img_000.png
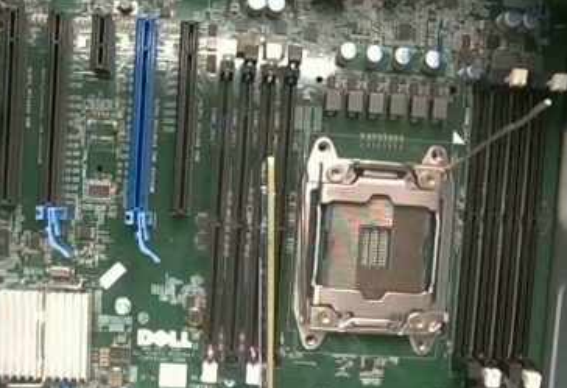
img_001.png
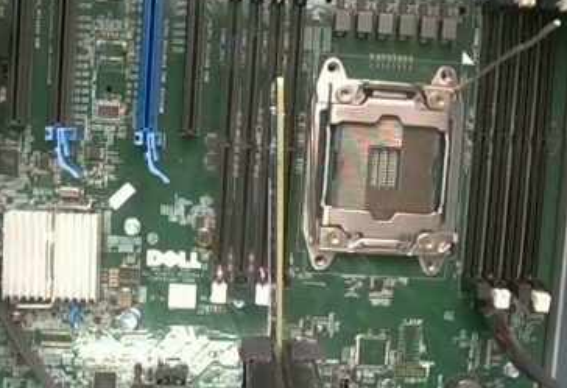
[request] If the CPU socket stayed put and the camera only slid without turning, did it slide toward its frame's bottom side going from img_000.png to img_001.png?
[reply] yes
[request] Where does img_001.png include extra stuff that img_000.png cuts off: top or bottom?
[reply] bottom
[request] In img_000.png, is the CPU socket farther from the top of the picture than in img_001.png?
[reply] yes
